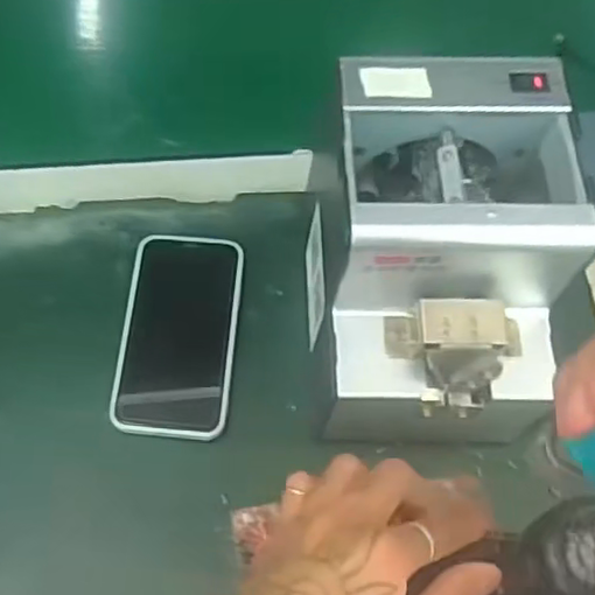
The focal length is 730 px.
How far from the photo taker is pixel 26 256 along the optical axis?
492 millimetres

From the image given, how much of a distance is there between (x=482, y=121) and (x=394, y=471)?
197mm

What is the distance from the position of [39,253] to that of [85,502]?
176 millimetres

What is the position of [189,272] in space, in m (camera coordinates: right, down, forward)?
(-0.076, -0.017, 0.506)

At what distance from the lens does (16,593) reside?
0.411 metres

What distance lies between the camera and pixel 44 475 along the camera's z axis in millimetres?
441

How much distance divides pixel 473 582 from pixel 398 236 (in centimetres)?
17.1

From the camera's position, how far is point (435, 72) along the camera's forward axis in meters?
0.424

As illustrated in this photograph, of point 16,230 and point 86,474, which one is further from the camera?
point 16,230

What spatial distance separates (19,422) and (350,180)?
253 mm

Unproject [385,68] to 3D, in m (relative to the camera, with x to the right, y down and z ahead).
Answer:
(0.045, -0.122, 0.423)

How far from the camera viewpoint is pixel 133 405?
454mm

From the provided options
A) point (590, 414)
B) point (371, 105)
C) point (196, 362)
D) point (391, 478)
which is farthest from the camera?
point (196, 362)

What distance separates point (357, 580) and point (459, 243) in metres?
0.172

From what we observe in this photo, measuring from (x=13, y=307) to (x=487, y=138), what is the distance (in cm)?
31.0

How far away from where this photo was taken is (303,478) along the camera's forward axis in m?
0.386

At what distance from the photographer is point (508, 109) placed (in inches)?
16.70

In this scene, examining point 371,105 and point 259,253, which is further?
point 259,253

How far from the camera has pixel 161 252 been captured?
513 millimetres

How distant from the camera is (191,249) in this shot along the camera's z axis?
0.516m

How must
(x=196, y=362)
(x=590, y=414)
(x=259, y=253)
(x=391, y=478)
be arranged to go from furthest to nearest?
(x=259, y=253), (x=196, y=362), (x=391, y=478), (x=590, y=414)

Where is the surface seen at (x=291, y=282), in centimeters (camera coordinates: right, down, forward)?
(-0.6, -0.9, 52.0)

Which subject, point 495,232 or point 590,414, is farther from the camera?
point 495,232
